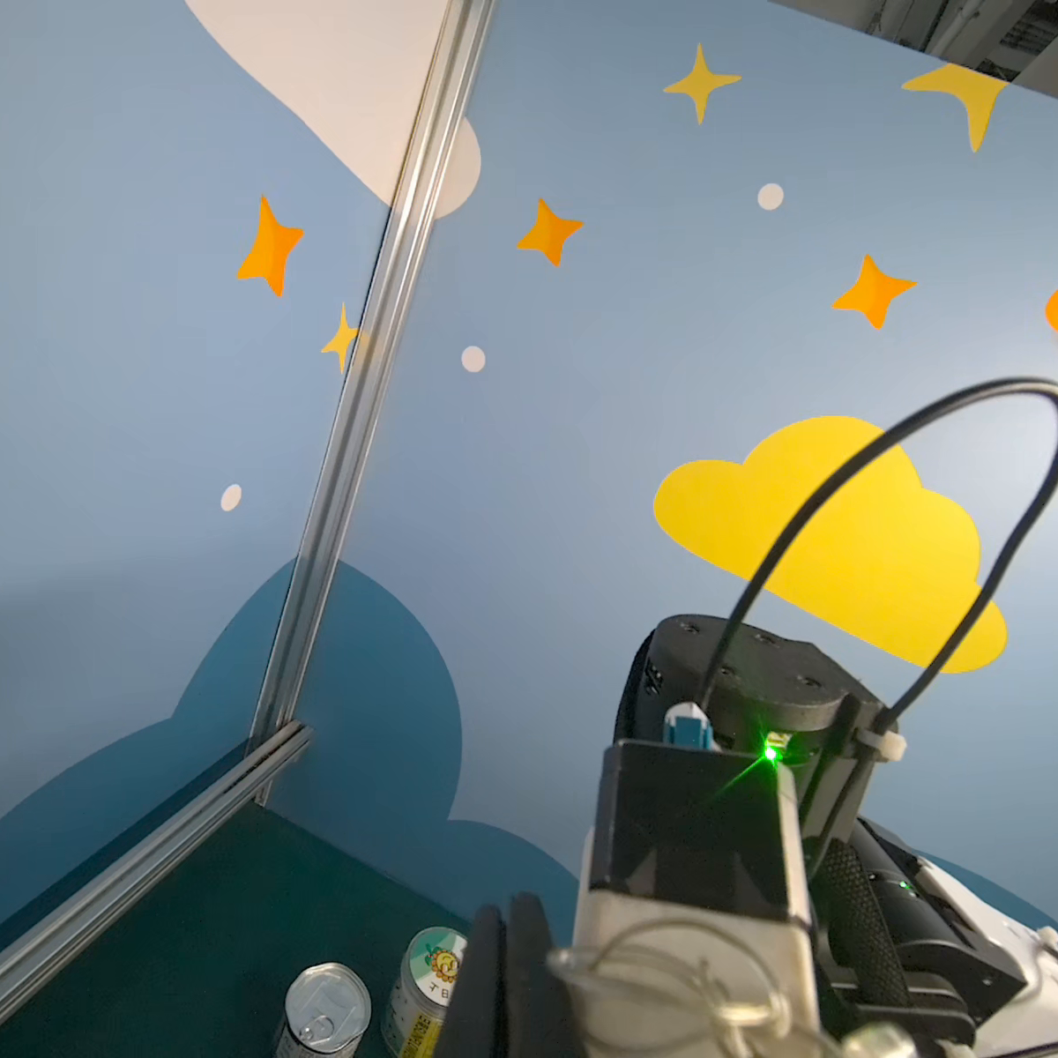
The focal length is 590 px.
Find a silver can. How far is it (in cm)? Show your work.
Location: (325, 1008)
Edge pixels: (285, 1010), (371, 1010)
Size in the image = 371 - 285 = 86 px
True size ≈ 7.4 cm
Distance from the camera = focal length · true size / size in the image = 590 · 7.4 / 86 = 50.8 cm
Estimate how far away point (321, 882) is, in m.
0.677
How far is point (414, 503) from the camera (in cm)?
64.6
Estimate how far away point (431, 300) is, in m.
0.597
